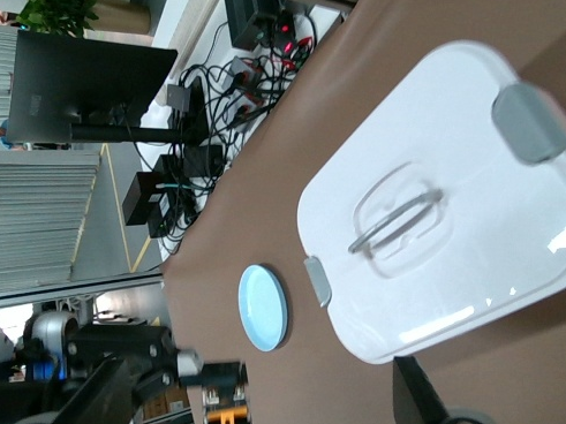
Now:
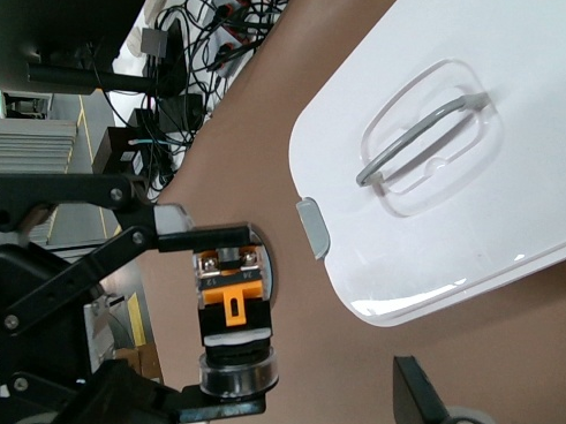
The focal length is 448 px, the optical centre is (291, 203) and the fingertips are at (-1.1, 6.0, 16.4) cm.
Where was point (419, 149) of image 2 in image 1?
[395, 226]
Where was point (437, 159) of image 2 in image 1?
[409, 235]
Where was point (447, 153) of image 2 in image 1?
[416, 231]
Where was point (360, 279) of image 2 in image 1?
[355, 324]
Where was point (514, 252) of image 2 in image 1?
[464, 311]
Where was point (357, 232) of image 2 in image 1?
[352, 287]
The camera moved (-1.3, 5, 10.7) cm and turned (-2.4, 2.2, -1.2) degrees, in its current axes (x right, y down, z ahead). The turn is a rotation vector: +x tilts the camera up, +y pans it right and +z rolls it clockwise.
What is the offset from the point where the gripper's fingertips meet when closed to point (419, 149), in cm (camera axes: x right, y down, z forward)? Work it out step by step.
In image 1: (395, 226)
Lens distortion: small
With the camera's turn undone = (395, 226) rotated by (2.4, -2.2, 1.2) degrees = (377, 209)
Shift in y = 209 - 149 = 60 px
Pixels from centre = 209 - 203 = 6 px
Depth = (focal length * move down - pixels from centre * move ahead) / shift = (448 * 5 - 6 * 10.7) / 60 = (2240 - 64.2) / 60 = 2175.8 / 60 = 36.3 cm
Right of the camera = (x - centre x) * depth / focal length = (419 - 291) * 36.3 / 448 = 10.4 cm
Down from the camera = (y - centre y) * depth / focal length = (149 - 203) * 36.3 / 448 = -4.4 cm
Offset = (right, down, depth) - fingertips = (10.4, -4.4, 36.3) - (-1.1, 6.0, 16.4) = (11.5, -10.4, 19.9) cm
Would closing now pinch that exact spot? no
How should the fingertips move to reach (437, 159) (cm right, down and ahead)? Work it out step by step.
In image 1: (409, 235)
Lens distortion: small
With the camera's turn undone = (409, 235) rotated by (2.4, -2.2, 1.2) degrees = (390, 218)
Shift in y = 218 - 159 = 59 px
Pixels from centre = 218 - 203 = 15 px
Depth = (focal length * move down - pixels from centre * move ahead) / shift = (448 * 5 - 15 * 10.7) / 59 = (2240 - 160.5) / 59 = 2079.5 / 59 = 35.2 cm
Right of the camera = (x - centre x) * depth / focal length = (437 - 291) * 35.2 / 448 = 11.5 cm
Down from the camera = (y - centre y) * depth / focal length = (159 - 203) * 35.2 / 448 = -3.5 cm
Offset = (right, down, depth) - fingertips = (11.5, -3.5, 35.2) - (-1.1, 6.0, 16.4) = (12.6, -9.5, 18.8) cm
Would closing now pinch that exact spot? no
